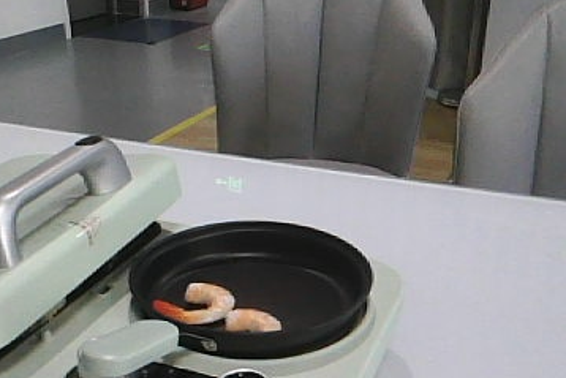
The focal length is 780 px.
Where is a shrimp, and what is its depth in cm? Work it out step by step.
Position in the image: (244, 320)
Opposite edges: (225, 320), (279, 320)
Apparent span = 279 − 225 = 54 px
True span ≈ 3.4 cm
Distance = focal length × true span ÷ apparent span = 780 × 3.4 ÷ 54 = 49.1 cm
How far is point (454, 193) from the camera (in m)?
0.86
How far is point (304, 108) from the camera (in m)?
1.81
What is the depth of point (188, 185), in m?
0.88
